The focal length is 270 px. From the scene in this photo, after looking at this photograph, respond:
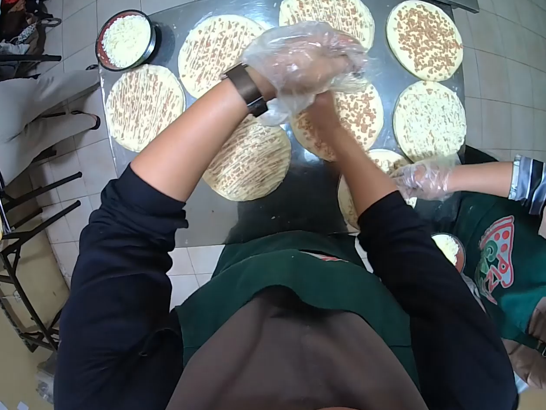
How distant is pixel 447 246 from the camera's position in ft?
1.703

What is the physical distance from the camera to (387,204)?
0.385 metres

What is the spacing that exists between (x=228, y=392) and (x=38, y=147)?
1.056m

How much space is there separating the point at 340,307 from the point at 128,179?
23.2 centimetres

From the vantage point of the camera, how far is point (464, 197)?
0.579m

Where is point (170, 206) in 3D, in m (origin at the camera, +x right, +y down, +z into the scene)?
(-0.110, 0.001, 0.272)

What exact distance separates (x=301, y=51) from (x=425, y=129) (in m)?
0.435

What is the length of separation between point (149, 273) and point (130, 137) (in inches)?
17.08

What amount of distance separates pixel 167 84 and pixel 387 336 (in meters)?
0.583

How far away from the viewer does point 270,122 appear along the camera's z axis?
53.3 cm

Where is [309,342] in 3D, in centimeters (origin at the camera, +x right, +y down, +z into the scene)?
(2.7, 9.8, 17.1)

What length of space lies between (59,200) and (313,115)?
1.836 meters

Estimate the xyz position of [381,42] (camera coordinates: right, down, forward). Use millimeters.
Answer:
(241, -362, 475)

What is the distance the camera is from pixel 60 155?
1.307m

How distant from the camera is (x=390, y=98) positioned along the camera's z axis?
0.524 meters

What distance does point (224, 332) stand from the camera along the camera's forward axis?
0.158 m

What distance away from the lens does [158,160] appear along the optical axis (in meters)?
0.231

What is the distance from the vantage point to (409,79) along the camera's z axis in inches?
19.84
